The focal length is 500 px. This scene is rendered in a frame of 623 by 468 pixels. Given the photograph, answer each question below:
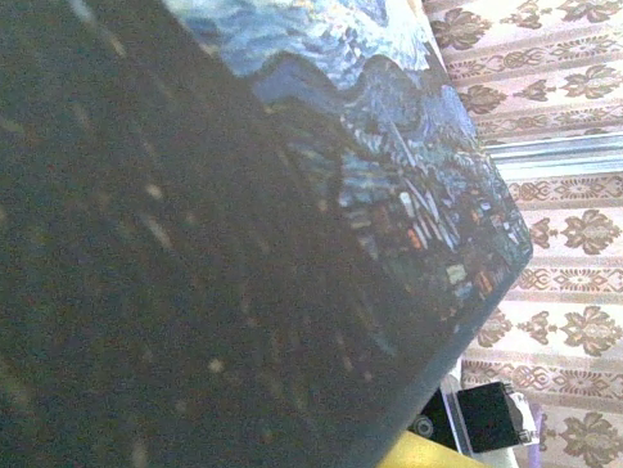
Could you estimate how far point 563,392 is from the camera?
2.196 feet

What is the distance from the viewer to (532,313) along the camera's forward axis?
2.372 ft

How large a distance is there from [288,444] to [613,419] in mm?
732

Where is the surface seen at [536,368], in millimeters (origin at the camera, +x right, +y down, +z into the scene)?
(309, 185, 694)

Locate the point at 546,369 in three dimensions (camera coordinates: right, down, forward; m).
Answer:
(0.320, 0.185, 0.688)

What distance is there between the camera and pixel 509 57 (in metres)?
0.614

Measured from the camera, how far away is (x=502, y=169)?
80.7cm

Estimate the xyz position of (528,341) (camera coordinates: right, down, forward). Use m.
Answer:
(0.305, 0.151, 0.711)

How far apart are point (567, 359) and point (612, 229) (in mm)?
195

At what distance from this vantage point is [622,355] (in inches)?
25.87

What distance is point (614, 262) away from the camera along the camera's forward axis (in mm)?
702

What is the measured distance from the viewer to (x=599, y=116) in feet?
2.300

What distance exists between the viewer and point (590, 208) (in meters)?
0.740

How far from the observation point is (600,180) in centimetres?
74.8

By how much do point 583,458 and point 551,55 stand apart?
19.53 inches
